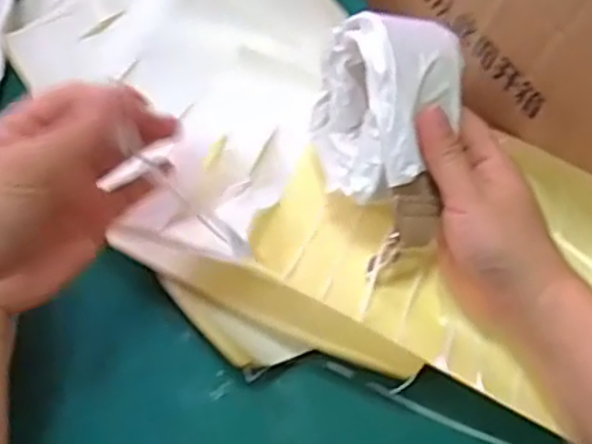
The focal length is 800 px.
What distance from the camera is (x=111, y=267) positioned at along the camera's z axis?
451mm

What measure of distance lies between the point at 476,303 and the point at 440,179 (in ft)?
0.231

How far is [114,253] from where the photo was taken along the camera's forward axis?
455mm

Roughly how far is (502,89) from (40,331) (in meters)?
0.300

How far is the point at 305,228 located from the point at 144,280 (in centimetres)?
9.5

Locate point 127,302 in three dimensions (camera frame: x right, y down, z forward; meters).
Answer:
(-0.090, 0.044, 0.444)

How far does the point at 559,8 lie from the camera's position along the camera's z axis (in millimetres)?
424

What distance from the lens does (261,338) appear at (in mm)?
419

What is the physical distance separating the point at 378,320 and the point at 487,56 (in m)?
0.177

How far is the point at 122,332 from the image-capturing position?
437 millimetres

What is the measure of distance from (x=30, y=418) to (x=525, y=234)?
269 mm

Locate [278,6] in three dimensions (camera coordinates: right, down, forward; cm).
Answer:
(-1.0, -14.3, 52.9)

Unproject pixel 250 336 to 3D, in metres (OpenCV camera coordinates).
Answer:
(-0.022, 0.060, 0.419)

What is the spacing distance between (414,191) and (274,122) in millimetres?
124

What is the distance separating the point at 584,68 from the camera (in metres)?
0.421

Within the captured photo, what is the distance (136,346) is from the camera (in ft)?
1.426

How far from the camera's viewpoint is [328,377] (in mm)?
435

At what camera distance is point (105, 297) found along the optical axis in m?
0.444
